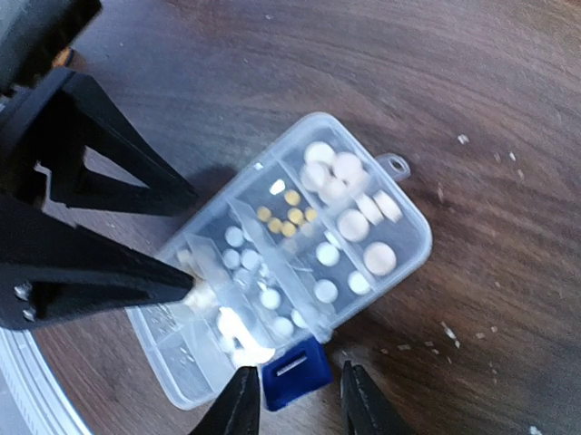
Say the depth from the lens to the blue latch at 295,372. 9.3 centimeters
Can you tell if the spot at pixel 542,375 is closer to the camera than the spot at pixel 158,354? yes
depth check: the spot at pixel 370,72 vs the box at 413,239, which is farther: the spot at pixel 370,72
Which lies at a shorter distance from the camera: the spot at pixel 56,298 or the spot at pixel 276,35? the spot at pixel 56,298
